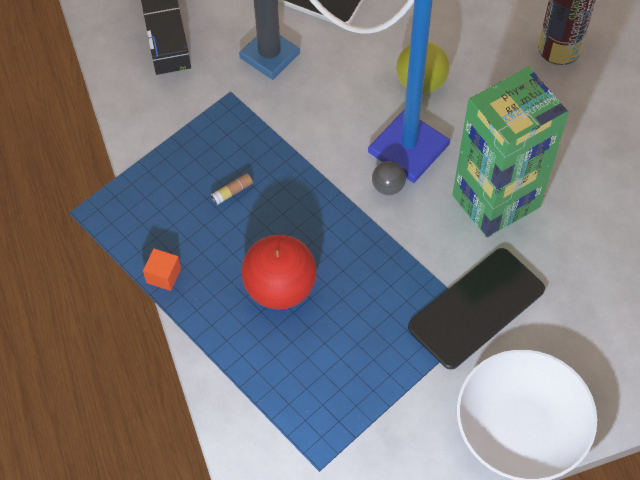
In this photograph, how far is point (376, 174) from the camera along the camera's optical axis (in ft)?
4.612

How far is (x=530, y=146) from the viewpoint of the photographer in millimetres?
1263

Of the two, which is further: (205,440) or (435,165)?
(435,165)

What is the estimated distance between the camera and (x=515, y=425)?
1.290 m

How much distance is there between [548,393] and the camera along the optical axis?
4.272ft

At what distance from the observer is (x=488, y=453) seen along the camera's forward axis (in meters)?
1.266

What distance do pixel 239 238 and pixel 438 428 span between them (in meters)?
0.317

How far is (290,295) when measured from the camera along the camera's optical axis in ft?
4.301

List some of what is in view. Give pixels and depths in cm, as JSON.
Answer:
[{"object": "battery", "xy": [231, 189], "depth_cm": 142.0}, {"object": "cube", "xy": [162, 269], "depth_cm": 135.3}]

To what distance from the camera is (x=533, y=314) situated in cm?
135.5

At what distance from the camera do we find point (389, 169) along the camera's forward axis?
4.594 ft

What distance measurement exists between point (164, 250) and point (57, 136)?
1.261 metres

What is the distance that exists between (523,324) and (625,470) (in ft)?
3.238

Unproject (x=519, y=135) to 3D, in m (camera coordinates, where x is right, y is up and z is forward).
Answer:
(0.201, 0.105, 1.234)

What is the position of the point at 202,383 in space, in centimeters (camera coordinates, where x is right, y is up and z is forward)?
(-12.7, -15.5, 132.1)

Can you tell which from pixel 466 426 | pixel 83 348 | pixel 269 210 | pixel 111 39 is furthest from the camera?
pixel 83 348

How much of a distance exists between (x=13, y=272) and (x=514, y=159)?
1.423 m

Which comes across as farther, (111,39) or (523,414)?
(111,39)
